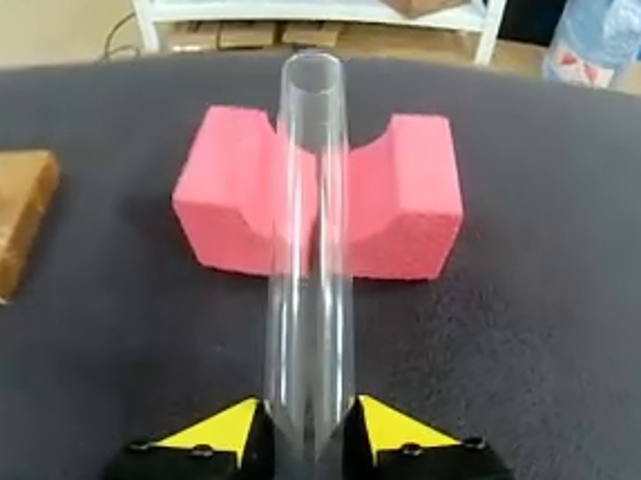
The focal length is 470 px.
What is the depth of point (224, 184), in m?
0.142
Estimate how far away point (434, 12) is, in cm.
135.0
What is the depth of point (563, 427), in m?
0.134
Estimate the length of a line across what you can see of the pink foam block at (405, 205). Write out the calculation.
Real size ≈ 5.4 cm
Edge pixels: (405, 114), (405, 277)
Size in pixels = 277 − 114 = 163 px
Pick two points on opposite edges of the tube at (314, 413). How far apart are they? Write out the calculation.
Real size ≈ 1.7 cm
Edge pixels: (271, 413), (345, 413)
Size in pixels = 345 − 271 = 74 px
